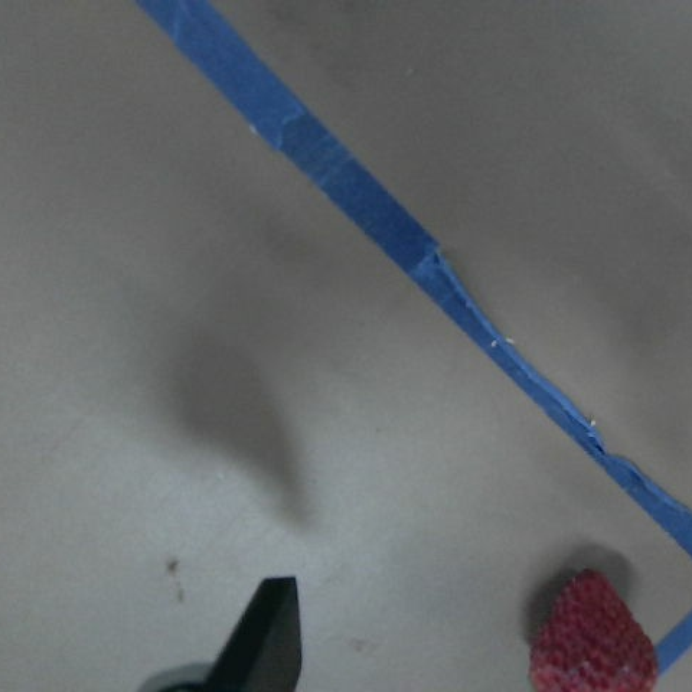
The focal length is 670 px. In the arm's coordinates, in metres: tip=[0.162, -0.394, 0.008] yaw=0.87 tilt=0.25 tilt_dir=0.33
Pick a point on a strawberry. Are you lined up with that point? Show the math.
Strawberry: pixel (591, 648)
Where the gripper would land: (481, 553)
Error right in the picture ≈ 0.023 m
Error up in the picture ≈ -0.018 m
Picture right, in the arm's axes = (cos(yaw), sin(yaw)) = (cos(0.87), sin(0.87)) = (0.645, 0.764)
Picture up, in the arm's axes = (-sin(yaw), cos(yaw)) = (-0.764, 0.645)
Move = error right × picture right + error up × picture up = 0.023 × (0.645, 0.764) + (-0.018) × (-0.764, 0.645) = (0.029, 0.006) m
Goal = tip + move = (0.162, -0.394) + (0.029, 0.006) = (0.191, -0.388) m
Distance to move = √(0.029² + 0.006²) = 0.030 m
Lined up (within 0.02 m)? 0.030 ≥ 0.02, so no
